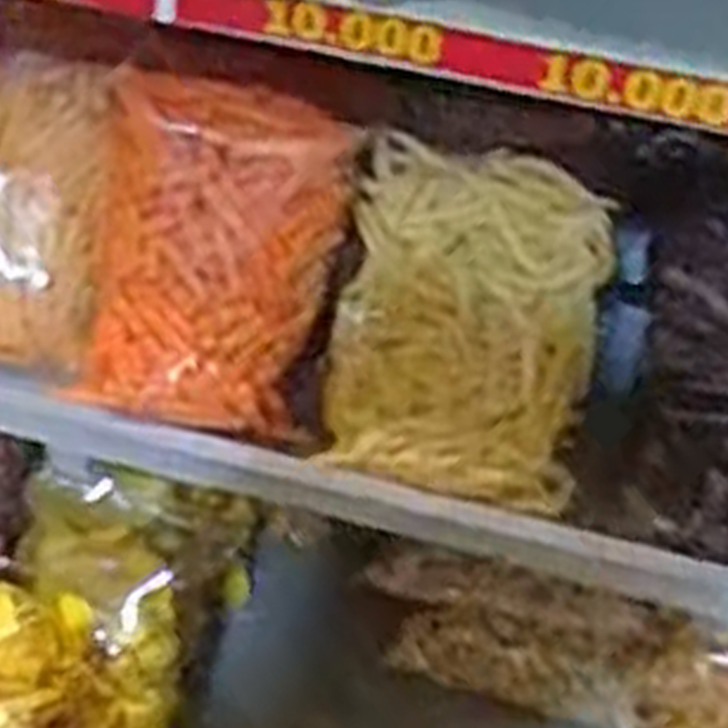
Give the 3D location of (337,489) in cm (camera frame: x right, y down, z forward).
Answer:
(-1.7, 7.7, 90.0)

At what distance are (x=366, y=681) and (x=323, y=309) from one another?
0.417 meters

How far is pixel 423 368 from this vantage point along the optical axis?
86.8 centimetres

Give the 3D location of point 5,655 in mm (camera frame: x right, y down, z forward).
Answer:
(-244, 199, 974)

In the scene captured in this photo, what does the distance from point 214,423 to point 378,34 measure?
0.317 m

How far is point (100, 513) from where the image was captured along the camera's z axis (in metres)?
1.070

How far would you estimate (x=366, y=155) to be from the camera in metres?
0.858

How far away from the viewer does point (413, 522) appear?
2.964 feet

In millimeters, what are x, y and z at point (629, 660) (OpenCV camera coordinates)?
(196, 220, 1125)

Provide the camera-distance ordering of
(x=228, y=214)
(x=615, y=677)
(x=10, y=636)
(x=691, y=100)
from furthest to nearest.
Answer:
(x=615, y=677), (x=10, y=636), (x=228, y=214), (x=691, y=100)

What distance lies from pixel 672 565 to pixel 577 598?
0.257 meters

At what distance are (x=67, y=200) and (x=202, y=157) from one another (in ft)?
0.388

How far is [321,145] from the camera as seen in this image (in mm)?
832

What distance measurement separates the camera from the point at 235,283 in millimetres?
846

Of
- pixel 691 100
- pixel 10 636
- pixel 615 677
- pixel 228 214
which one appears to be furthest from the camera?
pixel 615 677

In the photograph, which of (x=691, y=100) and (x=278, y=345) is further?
(x=278, y=345)

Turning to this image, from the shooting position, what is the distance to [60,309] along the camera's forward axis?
0.918 metres

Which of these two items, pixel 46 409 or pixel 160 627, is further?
pixel 160 627

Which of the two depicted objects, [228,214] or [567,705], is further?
[567,705]

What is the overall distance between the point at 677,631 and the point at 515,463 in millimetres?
286

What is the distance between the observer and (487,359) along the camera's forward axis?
0.862 meters

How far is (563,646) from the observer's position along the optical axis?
1.146m

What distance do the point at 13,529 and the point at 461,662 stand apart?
0.368m
